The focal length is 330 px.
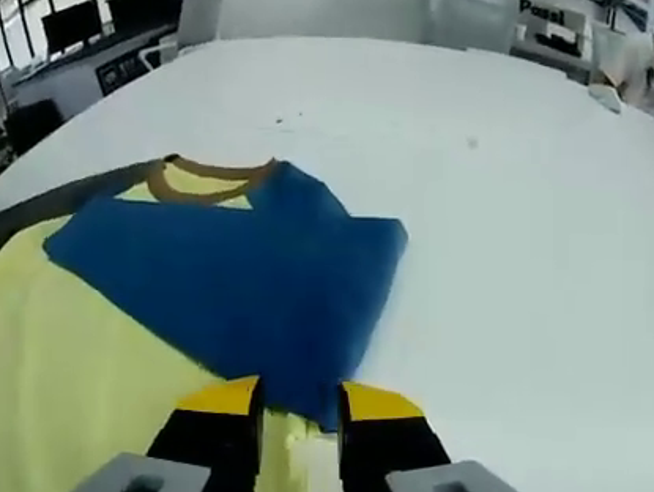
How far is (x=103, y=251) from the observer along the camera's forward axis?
222mm

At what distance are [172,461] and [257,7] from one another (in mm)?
2793

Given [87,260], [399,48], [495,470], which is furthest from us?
[399,48]

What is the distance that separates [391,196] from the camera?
0.276 meters

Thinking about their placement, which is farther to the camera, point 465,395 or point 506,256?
point 506,256

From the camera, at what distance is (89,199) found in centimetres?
27.4

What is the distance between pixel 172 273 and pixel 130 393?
0.088m

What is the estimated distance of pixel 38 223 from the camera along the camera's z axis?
24.5 cm

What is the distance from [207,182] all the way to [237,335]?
167mm

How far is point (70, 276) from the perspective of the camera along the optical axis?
0.675 ft

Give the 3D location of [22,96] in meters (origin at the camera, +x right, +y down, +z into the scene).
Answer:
(-2.270, -1.119, 1.518)

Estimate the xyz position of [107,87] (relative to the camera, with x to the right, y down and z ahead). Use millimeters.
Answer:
(-1320, -969, 1537)

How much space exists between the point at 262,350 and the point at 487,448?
0.133 meters

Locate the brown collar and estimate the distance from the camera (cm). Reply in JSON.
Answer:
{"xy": [216, 177], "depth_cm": 29.5}

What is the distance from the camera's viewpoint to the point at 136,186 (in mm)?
285

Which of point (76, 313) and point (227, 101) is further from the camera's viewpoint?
point (227, 101)

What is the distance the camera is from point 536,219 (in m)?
0.254

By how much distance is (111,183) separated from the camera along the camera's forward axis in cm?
28.9
